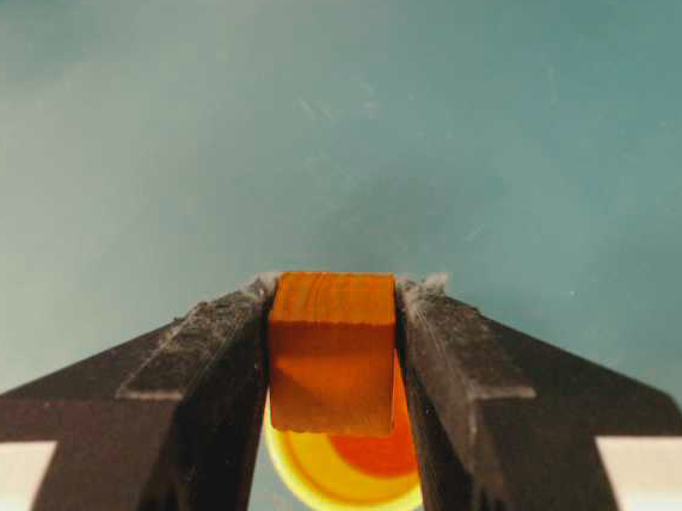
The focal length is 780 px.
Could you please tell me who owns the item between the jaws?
I'm sorry, but I can't tell who owns it from the photo.
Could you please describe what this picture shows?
Two dark gripper jaws hold an orange block above a blue-green surface, with a round yellow and orange object partly visible behind it.
How far away does the orange-yellow cup at (348, 479) sit from the point where this was shot? Roughly is fine.
23 cm.
Give me the depth of the spot at pixel (406, 215). Roughly is fine.
29 cm.
So how far away from us is the small orange block at (332, 351) in this picture? Roughly is fine.
13 cm.
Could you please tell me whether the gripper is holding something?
Yes, the gripper is holding something between its jaws.
